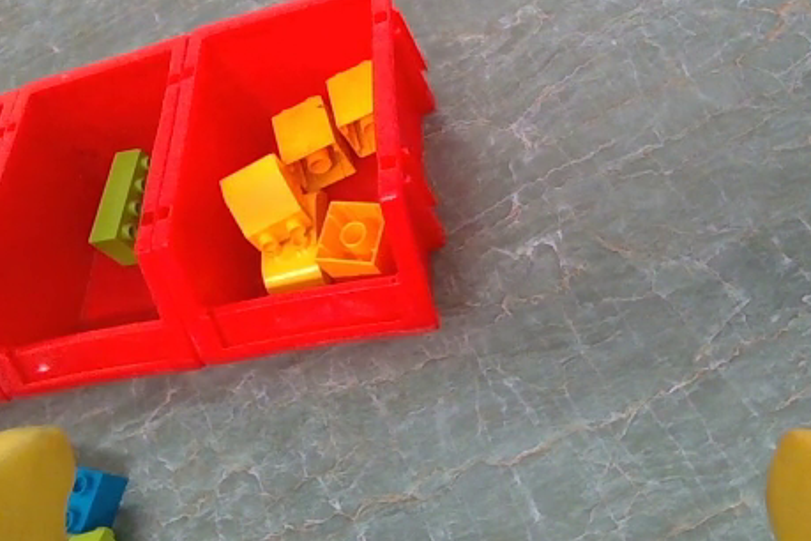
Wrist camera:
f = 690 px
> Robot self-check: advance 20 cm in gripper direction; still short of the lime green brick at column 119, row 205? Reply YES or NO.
YES.
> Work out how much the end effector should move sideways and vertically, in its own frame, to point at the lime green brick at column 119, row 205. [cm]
17.7 cm left, 10.5 cm down.
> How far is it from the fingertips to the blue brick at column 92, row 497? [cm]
Around 30.6 cm.
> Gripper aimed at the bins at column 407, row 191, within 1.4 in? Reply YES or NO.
NO.
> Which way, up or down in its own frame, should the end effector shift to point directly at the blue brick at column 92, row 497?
Down.
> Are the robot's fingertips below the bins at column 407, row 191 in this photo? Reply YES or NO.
YES.
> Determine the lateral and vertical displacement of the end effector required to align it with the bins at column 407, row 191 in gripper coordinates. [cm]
0.6 cm left, 5.2 cm down.
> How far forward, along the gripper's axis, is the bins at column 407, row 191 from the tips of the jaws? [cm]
Around 19.8 cm.
